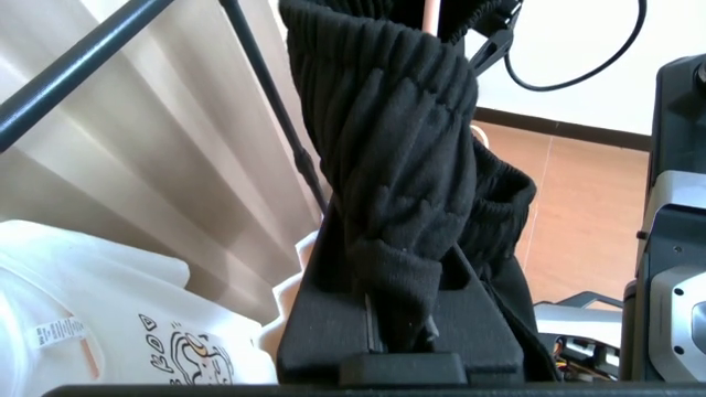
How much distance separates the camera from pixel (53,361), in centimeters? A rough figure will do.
33 centimeters
